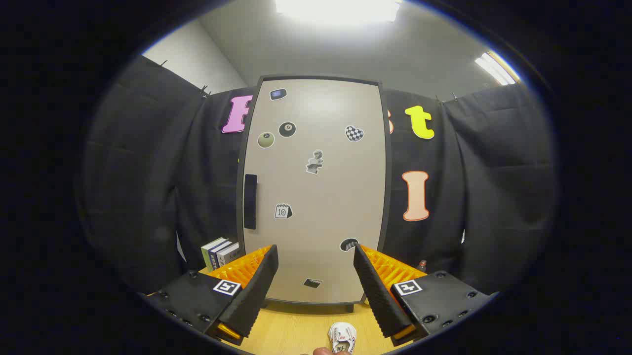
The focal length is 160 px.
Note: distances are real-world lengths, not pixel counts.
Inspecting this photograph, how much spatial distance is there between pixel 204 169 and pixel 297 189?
0.80 meters

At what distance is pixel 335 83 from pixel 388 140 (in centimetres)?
24.0

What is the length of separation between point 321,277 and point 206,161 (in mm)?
943

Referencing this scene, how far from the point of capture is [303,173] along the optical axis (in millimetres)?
372

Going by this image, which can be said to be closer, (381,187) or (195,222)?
(381,187)

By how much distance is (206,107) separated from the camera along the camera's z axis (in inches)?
33.54

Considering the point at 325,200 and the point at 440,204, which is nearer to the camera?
the point at 325,200

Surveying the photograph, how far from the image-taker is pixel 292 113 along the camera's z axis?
0.37 meters

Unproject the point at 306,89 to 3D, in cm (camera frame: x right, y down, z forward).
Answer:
(-3.7, -29.8, 37.5)

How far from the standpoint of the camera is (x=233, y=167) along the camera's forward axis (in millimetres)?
819

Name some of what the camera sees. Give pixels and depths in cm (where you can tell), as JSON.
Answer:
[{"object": "dark vertical handle", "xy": [250, 201], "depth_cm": 34.7}, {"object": "small white shoe", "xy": [342, 338]}, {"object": "shoe cabinet", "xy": [316, 187], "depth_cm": 37.3}, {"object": "wooden table", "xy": [291, 325]}]

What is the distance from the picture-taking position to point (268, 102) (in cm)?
37.5

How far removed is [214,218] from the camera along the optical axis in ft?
2.55

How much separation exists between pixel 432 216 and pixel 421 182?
0.24 metres

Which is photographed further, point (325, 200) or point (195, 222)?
point (195, 222)

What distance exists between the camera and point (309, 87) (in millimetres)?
375

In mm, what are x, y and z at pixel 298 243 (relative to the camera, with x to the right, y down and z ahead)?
(-54, 169, 374)

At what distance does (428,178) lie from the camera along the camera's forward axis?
77.6cm
